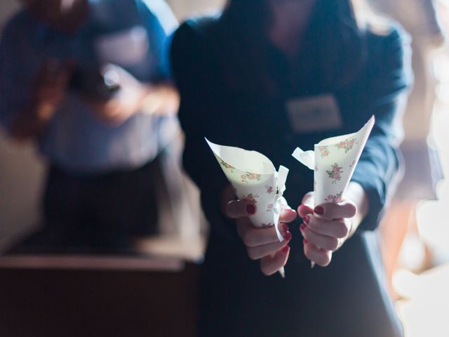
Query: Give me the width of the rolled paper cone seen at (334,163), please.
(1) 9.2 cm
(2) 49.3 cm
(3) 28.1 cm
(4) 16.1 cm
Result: 1
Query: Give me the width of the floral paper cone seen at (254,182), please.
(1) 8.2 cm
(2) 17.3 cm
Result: 1
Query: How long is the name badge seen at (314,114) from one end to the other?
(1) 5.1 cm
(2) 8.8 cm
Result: 2
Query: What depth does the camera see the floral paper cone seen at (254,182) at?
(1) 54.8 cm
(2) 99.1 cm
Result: 2
